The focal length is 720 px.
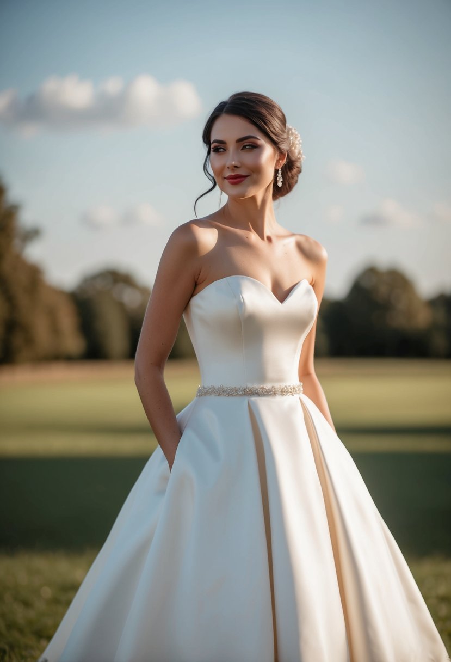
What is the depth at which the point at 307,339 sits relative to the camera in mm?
3377

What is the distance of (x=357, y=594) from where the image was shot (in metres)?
2.78

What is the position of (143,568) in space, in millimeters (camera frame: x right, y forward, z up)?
(-311, 2742, -898)

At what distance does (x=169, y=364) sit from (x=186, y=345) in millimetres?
1678

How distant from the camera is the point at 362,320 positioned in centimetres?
4588

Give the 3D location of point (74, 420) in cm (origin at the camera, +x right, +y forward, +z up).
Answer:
(-504, 2411, -298)

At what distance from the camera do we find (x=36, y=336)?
133 ft

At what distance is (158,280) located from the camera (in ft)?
9.45

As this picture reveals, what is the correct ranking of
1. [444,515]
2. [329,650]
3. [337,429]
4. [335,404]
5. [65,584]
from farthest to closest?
[335,404] > [337,429] > [444,515] > [65,584] > [329,650]

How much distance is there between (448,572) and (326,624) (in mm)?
3780

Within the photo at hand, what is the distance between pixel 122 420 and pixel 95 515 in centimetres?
1495

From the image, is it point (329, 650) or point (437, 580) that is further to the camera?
point (437, 580)

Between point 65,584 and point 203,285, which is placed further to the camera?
point 65,584

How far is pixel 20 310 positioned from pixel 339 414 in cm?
2251

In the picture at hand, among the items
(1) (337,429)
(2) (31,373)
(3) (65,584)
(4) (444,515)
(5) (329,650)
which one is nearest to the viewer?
(5) (329,650)

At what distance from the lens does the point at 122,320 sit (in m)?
47.6

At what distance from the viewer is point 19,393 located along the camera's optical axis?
3650 cm

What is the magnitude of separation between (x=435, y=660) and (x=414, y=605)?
0.22 metres

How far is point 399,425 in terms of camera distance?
2228cm

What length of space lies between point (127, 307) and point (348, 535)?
1848 inches

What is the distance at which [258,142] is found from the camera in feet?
10.1

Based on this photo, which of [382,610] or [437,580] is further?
[437,580]

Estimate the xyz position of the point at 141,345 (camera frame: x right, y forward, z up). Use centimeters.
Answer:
(-34, 293, -6)
